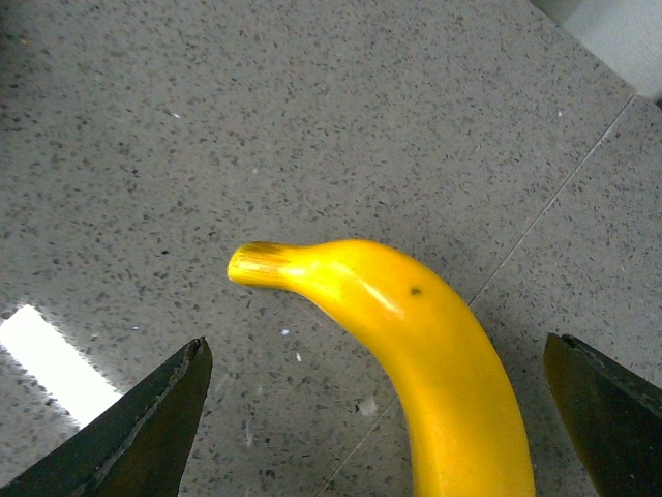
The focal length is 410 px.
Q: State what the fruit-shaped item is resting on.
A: It is resting on a grey speckled surface.
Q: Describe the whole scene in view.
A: A smooth, shiny yellow banana, possibly a toy, lies on a grey speckled surface. Dark gripper fingers show at the lower left and right edges, and a thin seam runs across the surface. There is a bright patch of reflected light at the lower left.
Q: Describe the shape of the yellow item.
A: Curved and elongated, with a narrower end
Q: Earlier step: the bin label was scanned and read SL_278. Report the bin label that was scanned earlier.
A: The scanned bin label was SL_278.
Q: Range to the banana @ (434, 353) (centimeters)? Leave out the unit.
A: 13.3
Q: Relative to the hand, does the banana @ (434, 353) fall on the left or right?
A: right
